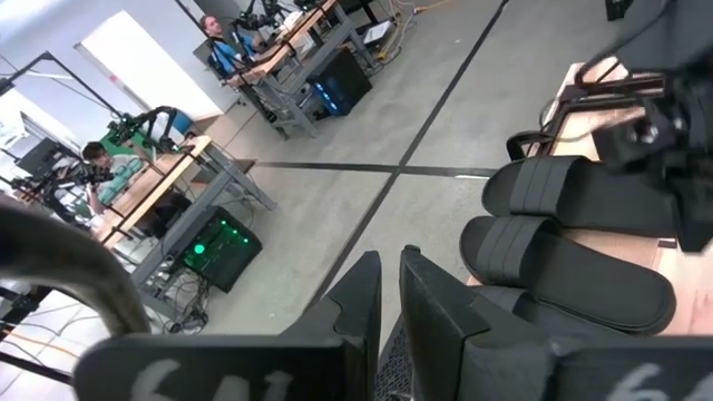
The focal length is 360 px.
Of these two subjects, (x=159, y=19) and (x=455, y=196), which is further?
(x=159, y=19)

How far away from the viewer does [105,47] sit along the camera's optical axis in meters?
4.897

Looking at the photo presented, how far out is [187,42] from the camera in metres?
5.131

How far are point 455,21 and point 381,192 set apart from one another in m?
2.344

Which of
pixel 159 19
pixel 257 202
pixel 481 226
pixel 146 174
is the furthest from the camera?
pixel 159 19

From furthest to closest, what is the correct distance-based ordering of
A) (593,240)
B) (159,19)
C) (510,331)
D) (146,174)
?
(159,19), (146,174), (593,240), (510,331)

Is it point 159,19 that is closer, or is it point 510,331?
point 510,331

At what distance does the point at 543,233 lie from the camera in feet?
1.570

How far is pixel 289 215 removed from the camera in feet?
9.876

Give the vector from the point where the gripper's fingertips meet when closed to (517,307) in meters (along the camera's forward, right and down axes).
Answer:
(0.305, 0.173, 0.101)

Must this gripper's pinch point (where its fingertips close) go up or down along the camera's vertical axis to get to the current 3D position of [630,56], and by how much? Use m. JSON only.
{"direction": "up", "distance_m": 0.138}

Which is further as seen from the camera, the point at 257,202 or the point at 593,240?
the point at 257,202

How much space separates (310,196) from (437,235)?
1.357 metres

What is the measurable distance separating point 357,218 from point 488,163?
0.923 meters

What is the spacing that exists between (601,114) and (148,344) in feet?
3.147

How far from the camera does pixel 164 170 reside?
268.2 cm

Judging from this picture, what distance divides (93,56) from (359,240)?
5009 mm

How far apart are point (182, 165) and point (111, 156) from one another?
0.887m

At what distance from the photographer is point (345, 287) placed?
7.8cm

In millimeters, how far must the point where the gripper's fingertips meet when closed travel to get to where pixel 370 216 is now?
2319

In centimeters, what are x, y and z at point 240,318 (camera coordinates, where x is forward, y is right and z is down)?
(248.7, -82.3, 79.1)

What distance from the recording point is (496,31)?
312.5 centimetres

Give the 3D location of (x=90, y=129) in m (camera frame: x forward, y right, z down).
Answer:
(3.739, -2.810, -0.775)

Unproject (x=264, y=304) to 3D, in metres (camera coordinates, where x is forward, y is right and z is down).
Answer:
(2.430, -0.638, 0.681)

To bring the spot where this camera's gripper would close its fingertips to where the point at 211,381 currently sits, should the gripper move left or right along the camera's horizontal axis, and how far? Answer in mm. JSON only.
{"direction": "left", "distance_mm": 24}

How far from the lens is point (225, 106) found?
224.98 inches

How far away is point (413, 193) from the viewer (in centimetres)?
233.3
